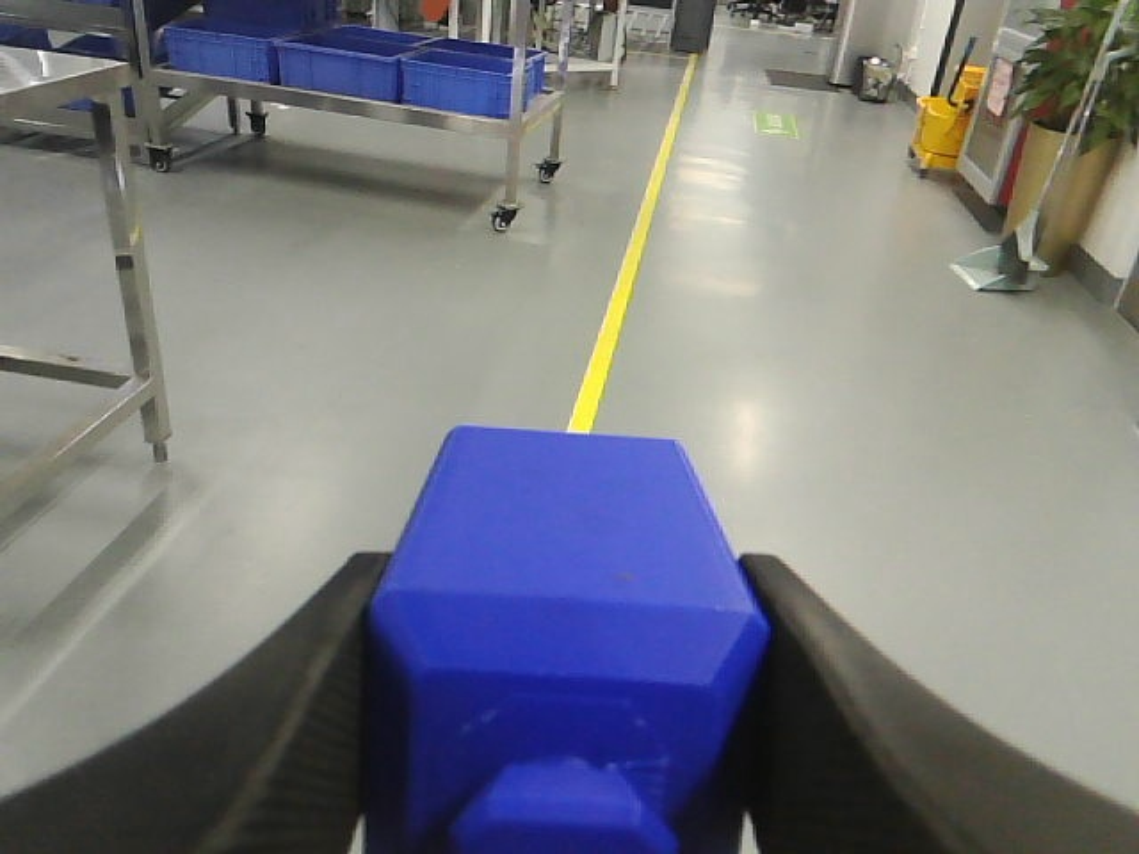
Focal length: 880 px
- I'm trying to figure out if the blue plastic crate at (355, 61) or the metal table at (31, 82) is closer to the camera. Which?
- The metal table
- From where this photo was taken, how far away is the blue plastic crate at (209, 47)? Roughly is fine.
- 3284 millimetres
